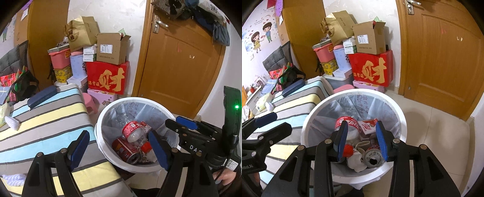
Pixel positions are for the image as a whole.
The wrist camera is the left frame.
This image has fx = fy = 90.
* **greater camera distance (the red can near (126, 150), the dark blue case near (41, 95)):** the dark blue case
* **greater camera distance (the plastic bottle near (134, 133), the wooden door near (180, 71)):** the wooden door
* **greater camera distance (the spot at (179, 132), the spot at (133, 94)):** the spot at (133, 94)
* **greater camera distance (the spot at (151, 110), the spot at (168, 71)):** the spot at (168, 71)
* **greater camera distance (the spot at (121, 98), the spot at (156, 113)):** the spot at (121, 98)
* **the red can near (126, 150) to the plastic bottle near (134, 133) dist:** 51 millimetres
